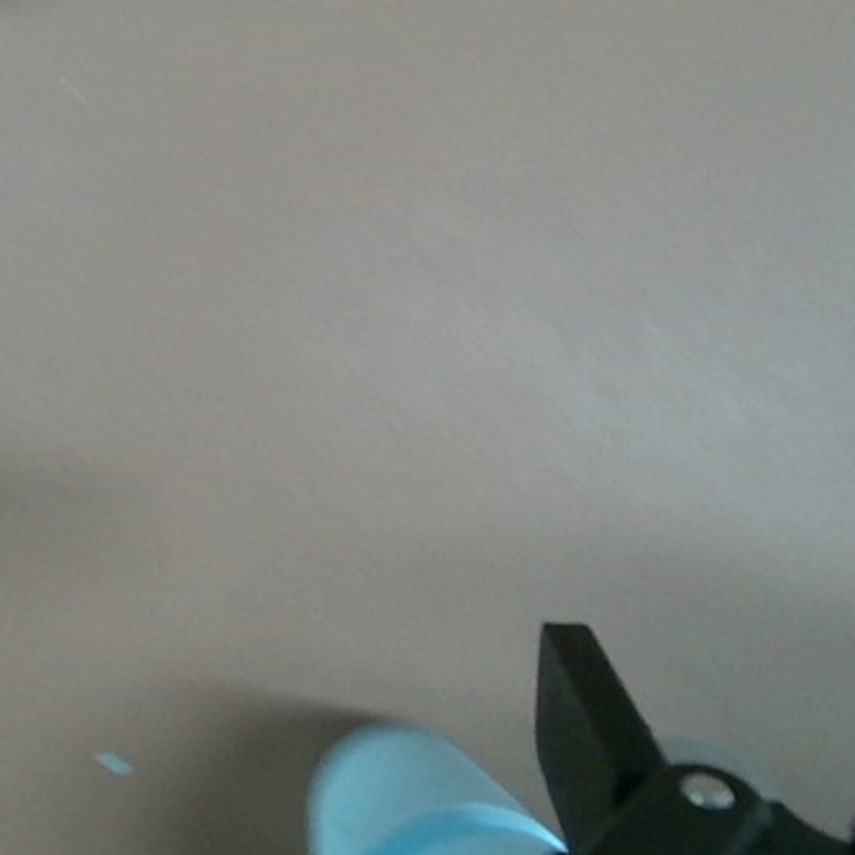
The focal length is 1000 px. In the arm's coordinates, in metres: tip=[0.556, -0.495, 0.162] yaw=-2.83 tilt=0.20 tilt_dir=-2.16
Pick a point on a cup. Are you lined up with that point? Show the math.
Cup: pixel (421, 840)
Going straight down, the gripper lands at: (203, 507)
Error right in the image ≈ 0.051 m
Error up in the image ≈ -0.076 m
Image right, in the arm's axes = (cos(yaw), sin(yaw)) = (cos(-2.83), sin(-2.83)) = (-0.952, -0.307)
Image up, in the arm's axes = (-sin(yaw), cos(yaw)) = (0.307, -0.952)
Move = error right × image right + error up × image up = 0.051 × (-0.952, -0.307) + (-0.076) × (0.307, -0.952) = (-0.072, 0.057) m
Target = tip + move = (0.556, -0.495) + (-0.072, 0.057) = (0.484, -0.438) m
Length of the move = √((-0.072)² + 0.057²) = 0.092 m
Lined up (within 0.02 m)? 0.092 ≥ 0.02, so no
